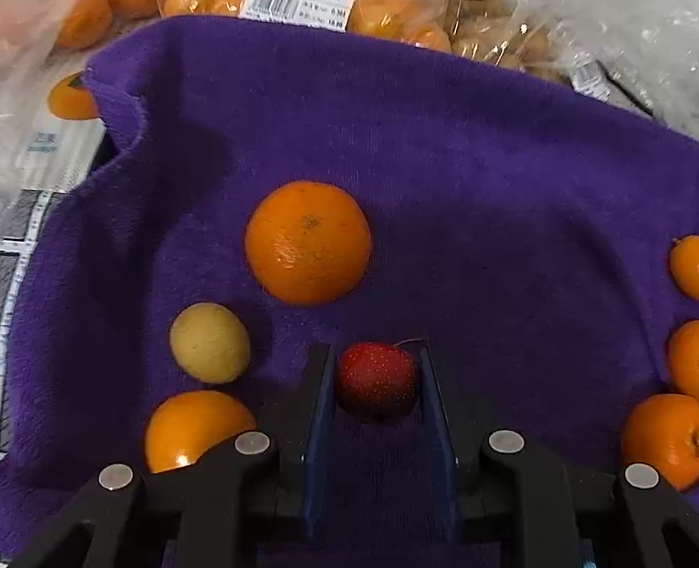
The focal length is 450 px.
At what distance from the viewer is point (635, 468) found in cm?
6.7

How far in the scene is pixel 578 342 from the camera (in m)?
0.174

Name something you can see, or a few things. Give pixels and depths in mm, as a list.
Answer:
- purple towel [457, 145]: 206 mm
- large orange [309, 241]: 137 mm
- yellow fruit [210, 342]: 126 mm
- small red fruit [377, 379]: 110 mm

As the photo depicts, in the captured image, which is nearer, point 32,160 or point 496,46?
point 32,160

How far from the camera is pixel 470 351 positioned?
0.163m

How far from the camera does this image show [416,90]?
0.192 meters

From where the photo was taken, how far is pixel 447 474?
0.253 ft

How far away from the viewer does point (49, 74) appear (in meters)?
0.182

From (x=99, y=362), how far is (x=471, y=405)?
0.345ft

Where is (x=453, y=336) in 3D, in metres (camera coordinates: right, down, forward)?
(0.038, 0.020, 0.164)

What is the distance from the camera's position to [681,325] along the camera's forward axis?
187 millimetres

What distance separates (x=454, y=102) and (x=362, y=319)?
114 millimetres

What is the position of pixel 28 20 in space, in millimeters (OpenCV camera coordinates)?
(-152, -116, 142)

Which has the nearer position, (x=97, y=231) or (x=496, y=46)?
(x=97, y=231)

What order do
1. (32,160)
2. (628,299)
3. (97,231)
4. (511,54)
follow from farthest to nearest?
1. (511,54)
2. (628,299)
3. (32,160)
4. (97,231)

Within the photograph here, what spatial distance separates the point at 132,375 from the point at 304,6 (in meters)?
0.187

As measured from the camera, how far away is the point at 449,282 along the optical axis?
0.567 feet
